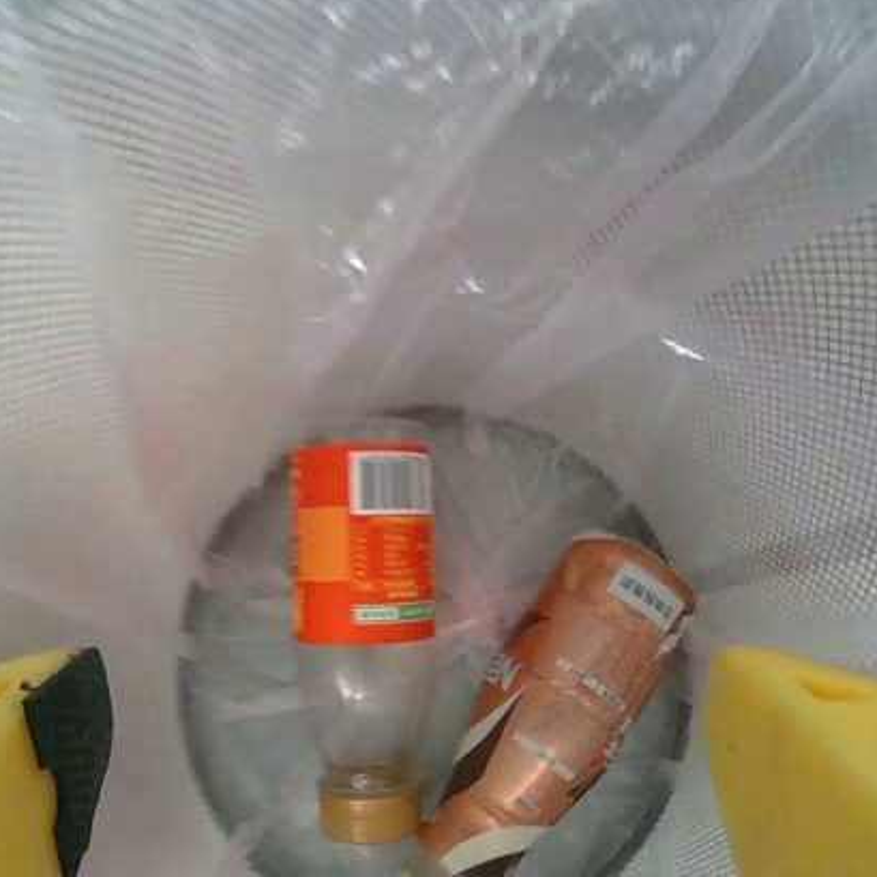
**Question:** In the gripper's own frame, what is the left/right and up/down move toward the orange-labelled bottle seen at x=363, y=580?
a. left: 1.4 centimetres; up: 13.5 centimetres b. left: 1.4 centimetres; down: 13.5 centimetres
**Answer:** b

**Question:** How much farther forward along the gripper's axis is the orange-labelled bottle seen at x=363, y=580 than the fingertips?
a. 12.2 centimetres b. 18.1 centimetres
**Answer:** b

